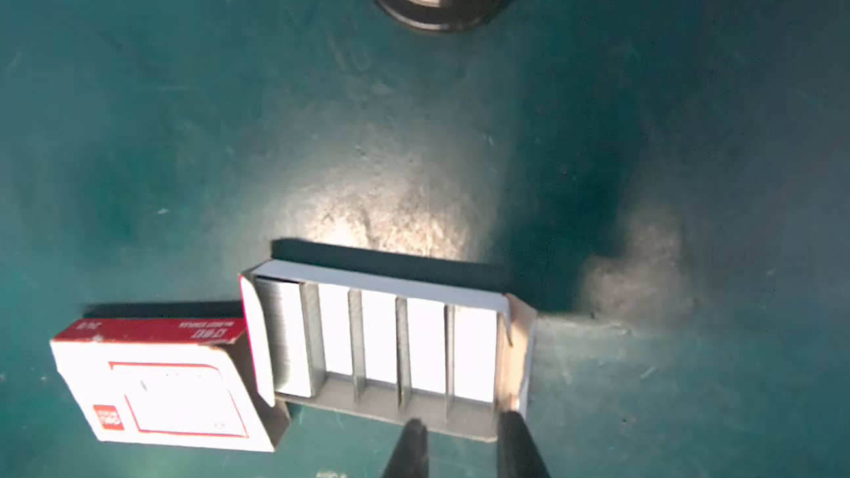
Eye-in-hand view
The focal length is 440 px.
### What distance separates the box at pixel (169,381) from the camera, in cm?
Seen from the camera, the box at pixel (169,381) lies at a depth of 13.2 centimeters.

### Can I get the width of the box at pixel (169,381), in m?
The breadth of the box at pixel (169,381) is about 0.041 meters.

